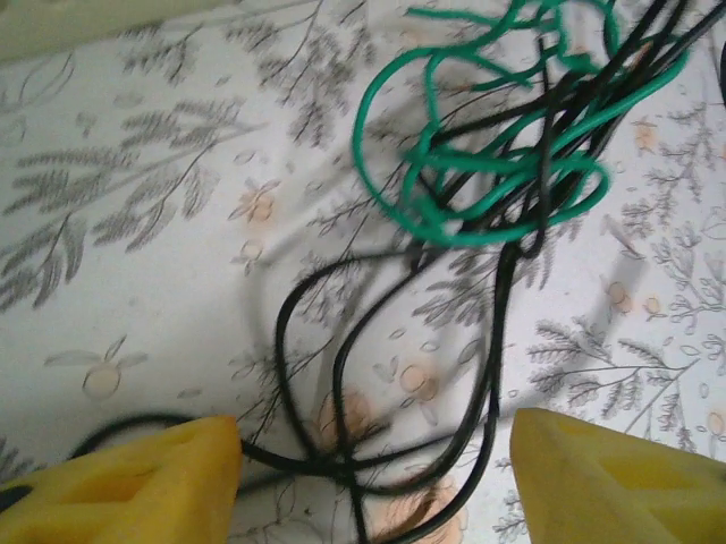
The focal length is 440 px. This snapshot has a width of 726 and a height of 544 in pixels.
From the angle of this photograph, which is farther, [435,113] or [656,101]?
[656,101]

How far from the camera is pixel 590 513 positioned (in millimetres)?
61

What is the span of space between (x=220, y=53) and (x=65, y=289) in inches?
3.46

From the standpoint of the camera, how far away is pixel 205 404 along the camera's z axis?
0.12 metres

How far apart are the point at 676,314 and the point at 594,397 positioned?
0.206 feet

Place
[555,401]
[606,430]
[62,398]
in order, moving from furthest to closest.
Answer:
[555,401]
[62,398]
[606,430]

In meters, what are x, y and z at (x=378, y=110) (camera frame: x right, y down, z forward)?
(0.004, -0.059, 0.161)

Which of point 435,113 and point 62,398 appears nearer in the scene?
point 62,398

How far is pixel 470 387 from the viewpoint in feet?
0.48

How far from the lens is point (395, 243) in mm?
150

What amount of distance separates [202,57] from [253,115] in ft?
0.08

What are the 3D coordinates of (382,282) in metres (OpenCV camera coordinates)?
(0.005, 0.003, 0.145)

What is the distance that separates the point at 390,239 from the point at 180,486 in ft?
0.33

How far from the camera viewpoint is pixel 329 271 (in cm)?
14.0

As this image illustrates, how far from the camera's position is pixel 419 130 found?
0.17 metres

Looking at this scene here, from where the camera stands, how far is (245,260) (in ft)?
0.43

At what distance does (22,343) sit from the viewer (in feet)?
0.35

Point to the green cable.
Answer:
(488, 181)
